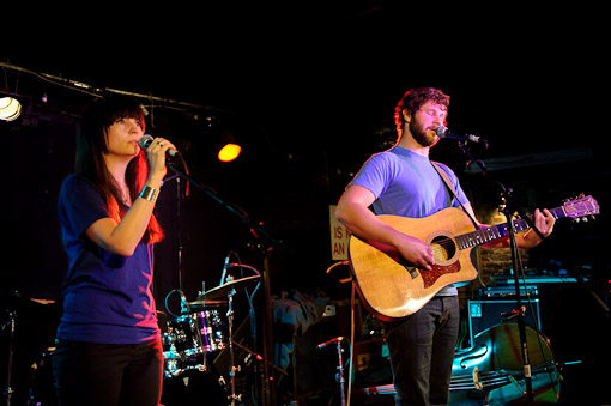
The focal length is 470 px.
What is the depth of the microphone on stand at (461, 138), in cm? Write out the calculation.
Endpoints: (435, 130), (488, 143)
Physical size ~ 35.7 cm
Size in pixels = sqrt((488 - 435)**2 + (143 - 130)**2) = 55 px
Distance from the camera = focal length * physical size / size in pixels = 470 * 35.7 / 55 = 305.1 cm
